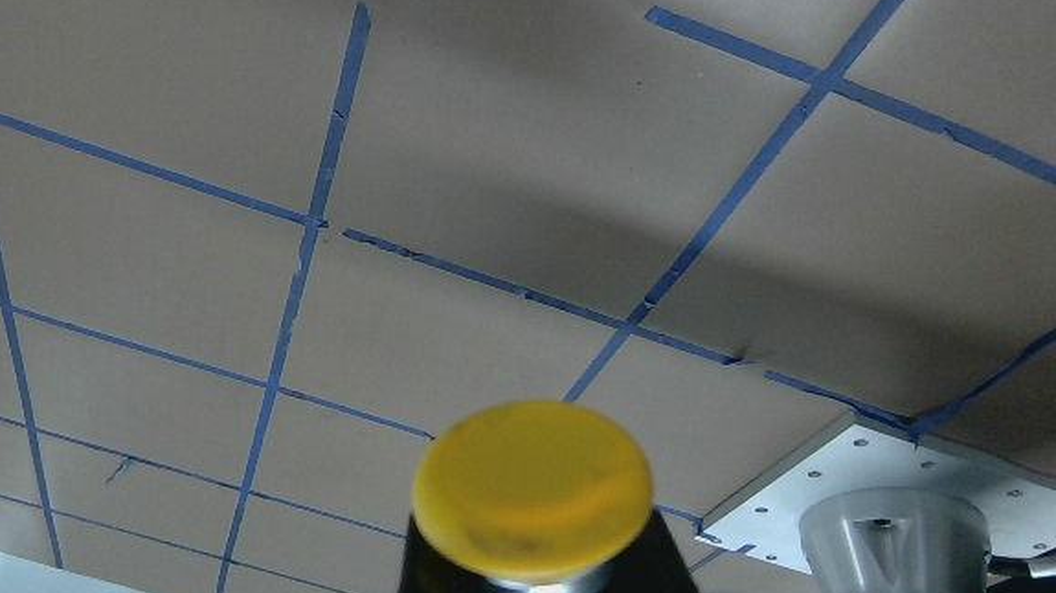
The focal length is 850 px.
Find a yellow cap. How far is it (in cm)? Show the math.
Location: (531, 492)
Edges: (414, 492), (651, 492)
Apparent size = 651 − 414 = 237 px
True size ≈ 4.2 cm
Depth = focal length × true size / apparent size = 850 × 4.2 / 237 = 15.1 cm
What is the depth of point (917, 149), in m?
0.468
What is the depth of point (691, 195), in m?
0.518
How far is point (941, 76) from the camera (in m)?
0.431
